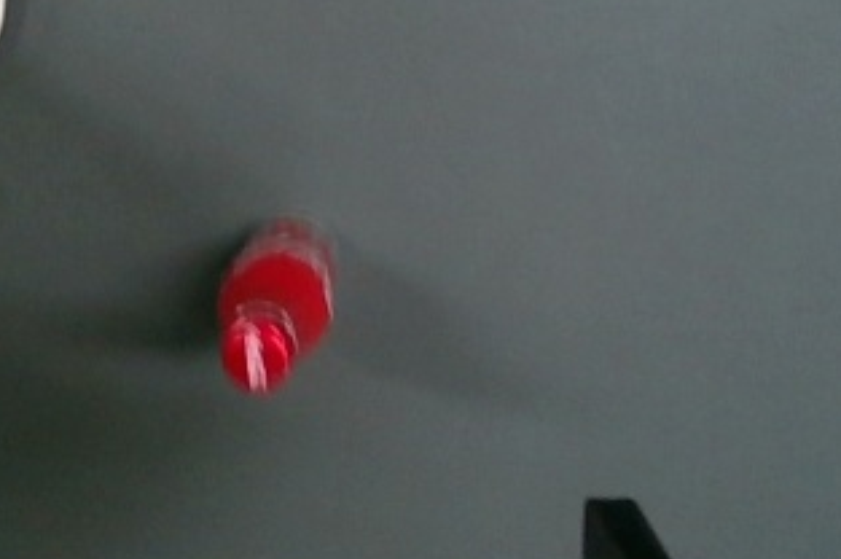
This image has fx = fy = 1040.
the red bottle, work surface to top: 0.187 m.
